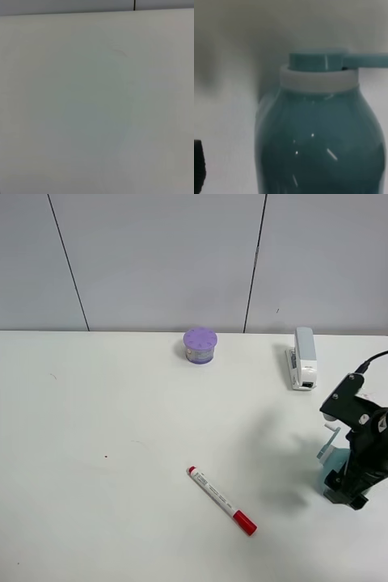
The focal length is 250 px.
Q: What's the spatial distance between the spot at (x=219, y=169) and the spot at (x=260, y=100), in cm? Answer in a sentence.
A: The vector from the spot at (x=219, y=169) to the spot at (x=260, y=100) has a length of 5.9 centimeters.
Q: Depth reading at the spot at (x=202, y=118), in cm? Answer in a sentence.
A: The depth of the spot at (x=202, y=118) is 17.0 centimeters.
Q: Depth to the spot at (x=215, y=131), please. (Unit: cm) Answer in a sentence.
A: The estimated depth of the spot at (x=215, y=131) from the camera is 17.3 centimeters.
